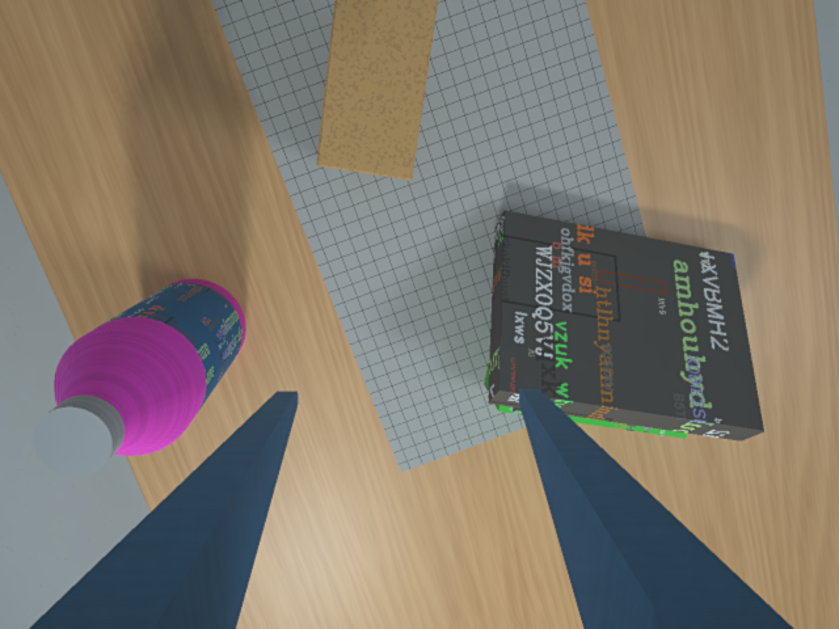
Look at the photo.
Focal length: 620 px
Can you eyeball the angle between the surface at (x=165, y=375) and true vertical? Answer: 29 deg.
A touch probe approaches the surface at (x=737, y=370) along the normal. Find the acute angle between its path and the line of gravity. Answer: 40 deg.
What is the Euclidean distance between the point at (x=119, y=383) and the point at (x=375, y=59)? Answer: 17.4 cm.
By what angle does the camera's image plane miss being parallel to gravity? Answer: 76 deg.
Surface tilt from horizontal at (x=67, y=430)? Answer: 0 deg.
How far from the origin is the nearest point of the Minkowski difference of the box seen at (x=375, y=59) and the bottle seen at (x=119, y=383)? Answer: 11.3 cm.
